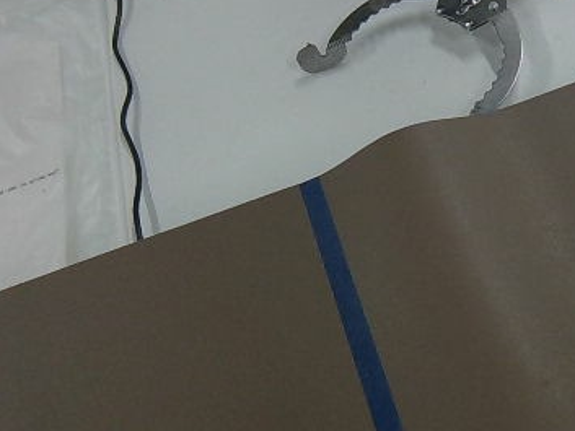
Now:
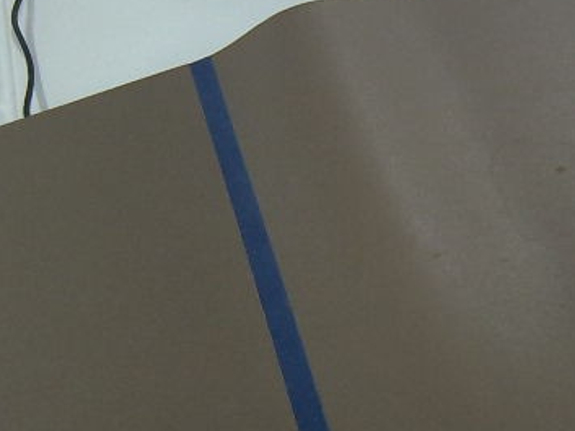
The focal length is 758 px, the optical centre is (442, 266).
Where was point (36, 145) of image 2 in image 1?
[158, 262]
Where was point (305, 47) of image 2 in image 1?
[409, 169]
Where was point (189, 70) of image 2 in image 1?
[299, 190]
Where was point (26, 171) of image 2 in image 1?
[150, 291]
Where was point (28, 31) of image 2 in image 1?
[136, 133]
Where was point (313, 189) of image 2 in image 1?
[421, 311]
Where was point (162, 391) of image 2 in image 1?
out of view
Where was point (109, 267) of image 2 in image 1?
[230, 388]
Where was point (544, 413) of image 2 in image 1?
out of view
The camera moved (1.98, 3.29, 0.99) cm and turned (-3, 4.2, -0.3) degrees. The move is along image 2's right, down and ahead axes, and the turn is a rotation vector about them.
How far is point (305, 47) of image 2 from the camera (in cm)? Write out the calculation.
Match in image 1: (409, 169)
Lens distortion: small
Without the rotation = (409, 169) rotated by (3, -4.2, 0.3) degrees = (353, 127)
Shift in y = 127 - 47 = 80 px
Pixels from centre = 127 - 266 = -139 px
Depth = (focal length * move down - pixels from centre * move ahead) / shift = (758 * 3.29 - (-139) * 0.99) / 80 = (2493.82 - (-137.61)) / 80 = 2631.43 / 80 = 32.9 cm
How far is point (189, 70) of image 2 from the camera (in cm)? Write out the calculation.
Match in image 1: (299, 190)
Lens distortion: small
Without the rotation = (299, 190) rotated by (3, -4.2, 0.3) degrees = (240, 147)
Shift in y = 147 - 70 = 77 px
Pixels from centre = 147 - 266 = -119 px
Depth = (focal length * move down - pixels from centre * move ahead) / shift = (758 * 3.29 - (-119) * 0.99) / 77 = (2493.82 - (-117.81)) / 77 = 2611.63 / 77 = 33.9 cm
